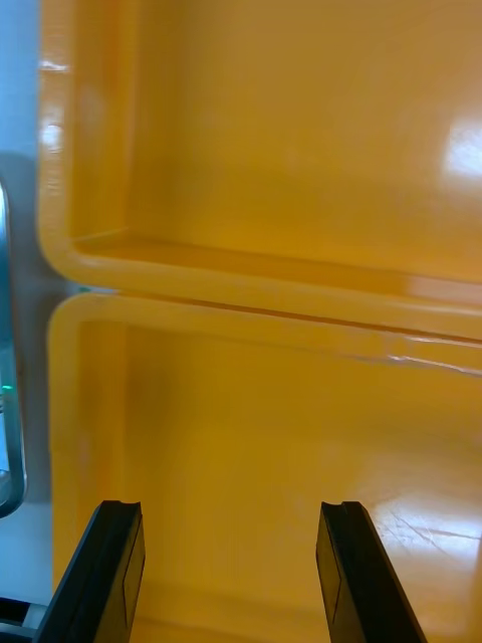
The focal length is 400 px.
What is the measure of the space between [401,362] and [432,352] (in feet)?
0.05

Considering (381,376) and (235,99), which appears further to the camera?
(381,376)

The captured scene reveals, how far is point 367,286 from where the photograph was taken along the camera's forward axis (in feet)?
0.64

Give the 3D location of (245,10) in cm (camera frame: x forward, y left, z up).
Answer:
(21.4, -0.7, 17.0)

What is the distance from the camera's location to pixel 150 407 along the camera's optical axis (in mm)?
277

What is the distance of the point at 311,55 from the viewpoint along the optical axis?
215mm

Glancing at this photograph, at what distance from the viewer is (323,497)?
0.920 feet

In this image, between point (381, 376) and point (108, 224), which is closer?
point (108, 224)

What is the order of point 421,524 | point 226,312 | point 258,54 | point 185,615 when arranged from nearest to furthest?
point 226,312 < point 258,54 < point 421,524 < point 185,615

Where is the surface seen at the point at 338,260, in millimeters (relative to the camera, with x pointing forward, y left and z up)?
(241, -65, 37)

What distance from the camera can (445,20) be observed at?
20.5 centimetres

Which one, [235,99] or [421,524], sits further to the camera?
[421,524]

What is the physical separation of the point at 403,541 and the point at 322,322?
20.2 centimetres

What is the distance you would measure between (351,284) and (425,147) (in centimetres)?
9.6

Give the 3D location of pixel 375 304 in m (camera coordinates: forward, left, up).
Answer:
(0.182, -0.066, 0.008)

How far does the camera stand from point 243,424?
273 mm

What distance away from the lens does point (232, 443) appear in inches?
10.93

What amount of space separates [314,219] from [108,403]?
170 millimetres

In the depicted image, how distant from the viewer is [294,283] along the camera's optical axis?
0.19 m

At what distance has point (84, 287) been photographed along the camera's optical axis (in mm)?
214

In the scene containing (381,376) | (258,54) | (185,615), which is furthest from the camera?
(185,615)

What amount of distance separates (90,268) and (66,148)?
5.5cm

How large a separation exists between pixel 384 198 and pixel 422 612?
30.4 centimetres
